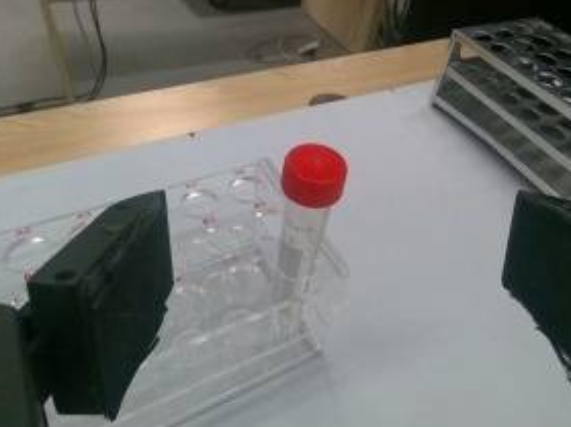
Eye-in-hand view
[request] in the picture, is the red cap at [316, 164] down or up relative to the metal rack at [543, 97]?
[reply] down
[request] Looking at the metal rack at [543, 97], would the red cap at [316, 164] have to come closer to the camera or go farther from it to end up there?
[reply] farther
[request] The metal rack at [543, 97] is the target. Which way does the red cap at [316, 164] have to move in the image to reach it, right or left?
[reply] right
